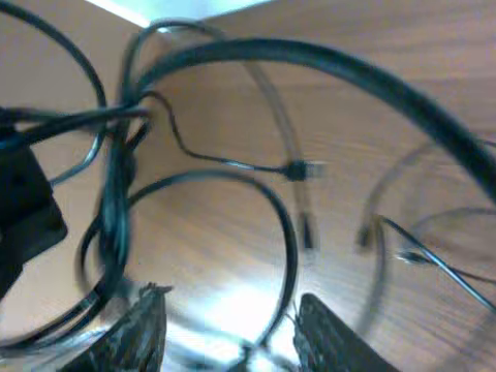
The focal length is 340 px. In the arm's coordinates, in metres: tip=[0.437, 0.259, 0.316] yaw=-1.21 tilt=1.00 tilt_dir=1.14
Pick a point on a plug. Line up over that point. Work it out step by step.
Plug: pixel (305, 168)
Spot straight below the gripper: (493, 273)
Offset right in the image ≈ -0.204 m
Offset up in the image ≈ 0.139 m
Image right, in the arm's axes = (cos(yaw), sin(yaw)) = (cos(-1.21), sin(-1.21)) = (0.353, -0.936)
Image up, in the arm's axes = (-sin(yaw), cos(yaw)) = (0.936, 0.353)
Move = offset right × image right + offset up × image up = -0.204 × (0.353, -0.936) + 0.139 × (0.936, 0.353) = (0.058, 0.240) m
New position = tip + move = (0.437, 0.259) + (0.058, 0.240) = (0.495, 0.499) m
Length of the move = √(0.058² + 0.240²) = 0.247 m
Already lined up (within 0.02 m)? 0.247 ≥ 0.02, so no
